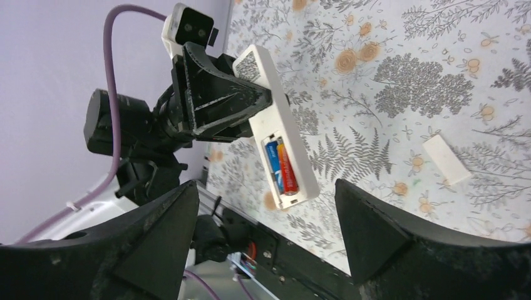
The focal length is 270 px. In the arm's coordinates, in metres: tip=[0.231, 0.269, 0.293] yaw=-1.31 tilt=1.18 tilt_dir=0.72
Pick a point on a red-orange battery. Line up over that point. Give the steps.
Red-orange battery: pixel (288, 175)
Spot straight below the gripper: (435, 182)
Gap right in the image ≈ -0.037 m
Gap up in the image ≈ 0.008 m
Image right, in the arm's axes = (cos(yaw), sin(yaw)) = (cos(-1.31), sin(-1.31)) = (0.258, -0.966)
Image up, in the arm's axes = (-sin(yaw), cos(yaw)) = (0.966, 0.258)
Move = gap right × image right + gap up × image up = -0.037 × (0.258, -0.966) + 0.008 × (0.966, 0.258) = (-0.002, 0.038) m
Target = tip + move = (0.231, 0.269) + (-0.002, 0.038) = (0.229, 0.307) m
Distance to move = √((-0.002)² + 0.038²) = 0.038 m
Already lined up (within 0.02 m)? 0.038 ≥ 0.02, so no
